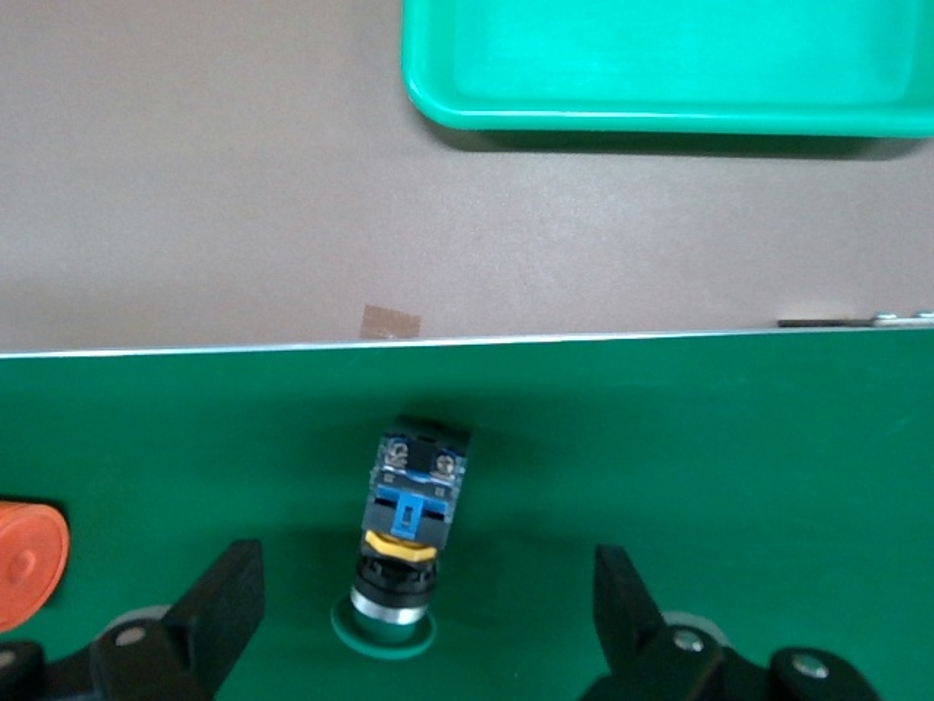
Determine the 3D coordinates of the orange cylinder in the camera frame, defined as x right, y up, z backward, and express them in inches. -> (-6.6, -2.7, -8.4)
